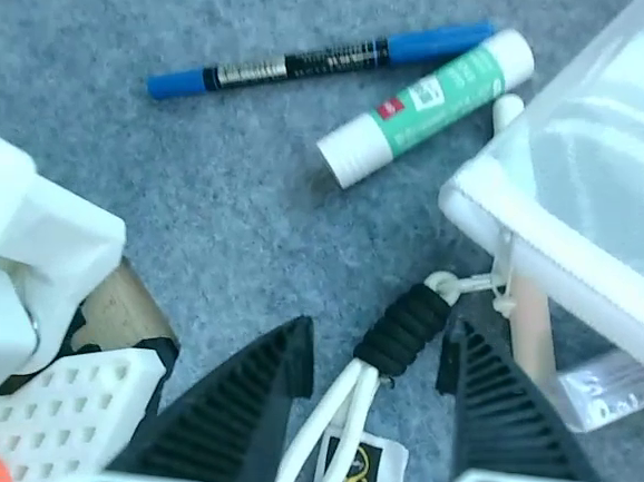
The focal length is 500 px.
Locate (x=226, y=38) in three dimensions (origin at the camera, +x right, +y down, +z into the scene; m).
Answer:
(-0.040, -0.086, 0.214)

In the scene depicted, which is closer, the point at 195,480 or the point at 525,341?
the point at 195,480

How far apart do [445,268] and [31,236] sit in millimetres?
124

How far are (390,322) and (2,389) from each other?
12.9 cm

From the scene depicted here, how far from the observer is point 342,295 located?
0.174 metres

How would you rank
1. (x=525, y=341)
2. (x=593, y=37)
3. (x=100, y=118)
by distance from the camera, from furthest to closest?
(x=100, y=118)
(x=593, y=37)
(x=525, y=341)

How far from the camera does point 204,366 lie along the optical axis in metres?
0.177

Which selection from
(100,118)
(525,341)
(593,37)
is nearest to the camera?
(525,341)

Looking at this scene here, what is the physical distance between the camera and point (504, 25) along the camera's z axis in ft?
0.629

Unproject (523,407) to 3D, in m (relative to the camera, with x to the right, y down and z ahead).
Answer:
(0.037, 0.031, 0.091)

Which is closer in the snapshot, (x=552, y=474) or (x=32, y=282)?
(x=552, y=474)

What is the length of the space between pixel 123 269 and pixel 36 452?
0.066 m

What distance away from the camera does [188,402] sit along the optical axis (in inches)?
3.74

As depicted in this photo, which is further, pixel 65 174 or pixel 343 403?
pixel 65 174

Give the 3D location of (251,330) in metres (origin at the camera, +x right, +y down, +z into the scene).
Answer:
(-0.025, 0.031, 0.177)

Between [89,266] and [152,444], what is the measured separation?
9.0cm

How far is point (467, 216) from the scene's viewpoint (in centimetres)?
14.6

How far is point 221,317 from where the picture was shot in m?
0.181

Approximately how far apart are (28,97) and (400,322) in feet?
0.619

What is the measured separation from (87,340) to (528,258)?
0.519 ft

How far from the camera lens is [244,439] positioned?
0.089 metres

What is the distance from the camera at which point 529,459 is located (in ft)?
0.261

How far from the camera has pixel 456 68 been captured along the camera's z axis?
0.173 m
